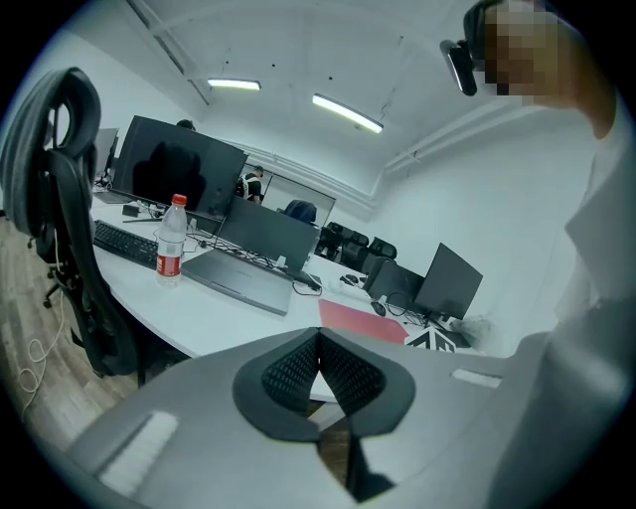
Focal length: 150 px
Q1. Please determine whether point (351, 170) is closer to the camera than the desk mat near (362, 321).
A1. no

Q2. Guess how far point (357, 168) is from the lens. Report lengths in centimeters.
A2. 313.3 centimeters

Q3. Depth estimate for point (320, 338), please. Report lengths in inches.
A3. 3.9 inches

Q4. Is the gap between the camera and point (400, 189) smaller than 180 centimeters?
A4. no

